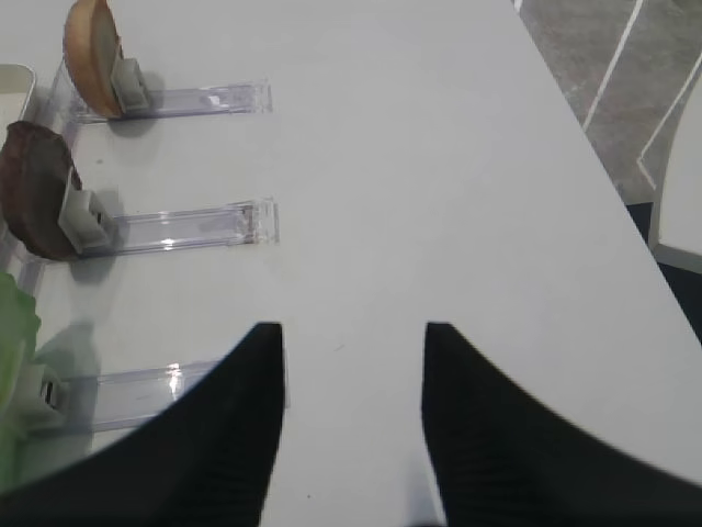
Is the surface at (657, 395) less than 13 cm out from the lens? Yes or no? No.
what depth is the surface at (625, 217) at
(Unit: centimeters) 41.1 cm.
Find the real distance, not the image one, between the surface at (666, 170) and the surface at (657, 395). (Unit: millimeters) 276 mm.
